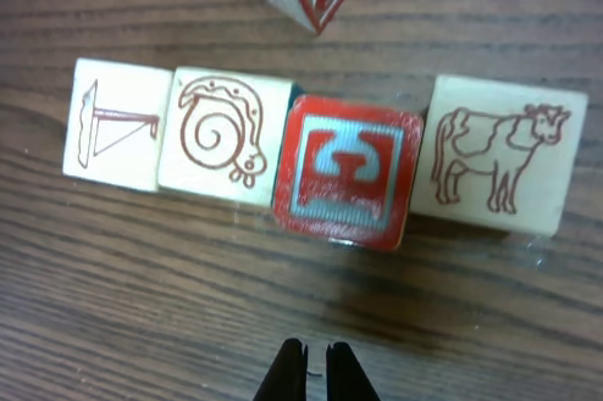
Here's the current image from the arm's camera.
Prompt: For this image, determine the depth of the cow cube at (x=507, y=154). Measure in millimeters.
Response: 80 millimeters

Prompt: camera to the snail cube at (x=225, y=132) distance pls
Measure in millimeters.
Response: 92 millimeters

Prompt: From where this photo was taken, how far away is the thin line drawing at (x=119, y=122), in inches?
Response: 3.9 inches

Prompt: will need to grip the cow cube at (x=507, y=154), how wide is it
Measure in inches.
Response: 1.2 inches

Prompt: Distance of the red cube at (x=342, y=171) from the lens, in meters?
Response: 0.087 meters

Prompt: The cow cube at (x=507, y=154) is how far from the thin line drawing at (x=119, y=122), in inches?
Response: 3.6 inches

